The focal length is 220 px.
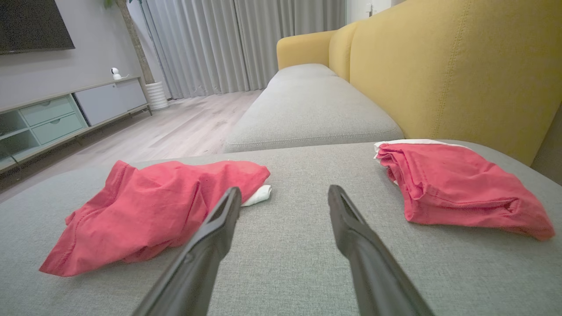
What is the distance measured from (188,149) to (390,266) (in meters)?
1.71

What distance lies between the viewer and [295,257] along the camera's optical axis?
21.9cm

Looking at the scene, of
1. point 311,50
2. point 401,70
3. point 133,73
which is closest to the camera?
point 401,70

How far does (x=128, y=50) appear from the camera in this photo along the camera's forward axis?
9.589 ft

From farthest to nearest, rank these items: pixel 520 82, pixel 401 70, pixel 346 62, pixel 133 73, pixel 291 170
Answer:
pixel 133 73, pixel 346 62, pixel 401 70, pixel 520 82, pixel 291 170

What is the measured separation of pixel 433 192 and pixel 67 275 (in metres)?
0.39

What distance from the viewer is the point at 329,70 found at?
180.5 cm

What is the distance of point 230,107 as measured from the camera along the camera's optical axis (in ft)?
8.73

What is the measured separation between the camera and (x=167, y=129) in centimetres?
217.3

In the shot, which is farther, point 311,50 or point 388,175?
point 311,50

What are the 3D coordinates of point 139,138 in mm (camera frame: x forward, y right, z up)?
(2044, -1353, 359)

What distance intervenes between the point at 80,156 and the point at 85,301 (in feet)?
7.32

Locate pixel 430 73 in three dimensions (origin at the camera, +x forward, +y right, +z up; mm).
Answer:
(516, 365, 248)

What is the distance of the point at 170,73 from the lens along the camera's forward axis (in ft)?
12.05

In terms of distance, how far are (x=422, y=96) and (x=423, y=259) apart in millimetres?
510

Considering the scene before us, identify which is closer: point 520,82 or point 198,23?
point 520,82

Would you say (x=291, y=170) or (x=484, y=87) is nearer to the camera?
(x=291, y=170)

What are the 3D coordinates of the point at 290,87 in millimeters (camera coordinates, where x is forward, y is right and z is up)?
(1168, 48, 477)

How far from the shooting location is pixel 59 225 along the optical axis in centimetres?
31.5

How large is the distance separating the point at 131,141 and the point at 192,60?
87.95 inches

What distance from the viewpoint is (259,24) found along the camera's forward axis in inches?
126.84

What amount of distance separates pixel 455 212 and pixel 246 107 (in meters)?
2.58

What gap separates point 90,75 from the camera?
7.809 ft
